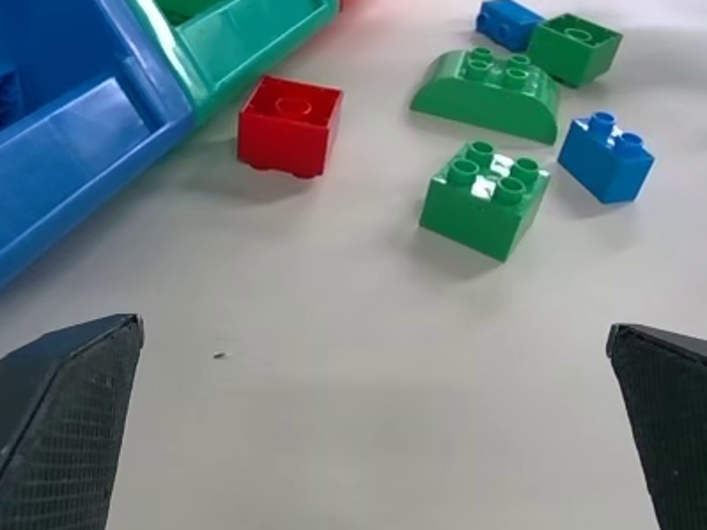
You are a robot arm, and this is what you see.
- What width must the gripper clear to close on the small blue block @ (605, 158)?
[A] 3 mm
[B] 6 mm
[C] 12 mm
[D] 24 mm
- D
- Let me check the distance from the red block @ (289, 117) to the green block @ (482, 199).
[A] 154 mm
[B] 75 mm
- B
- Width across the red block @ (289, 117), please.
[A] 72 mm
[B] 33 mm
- B
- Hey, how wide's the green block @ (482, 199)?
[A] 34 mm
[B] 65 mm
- A
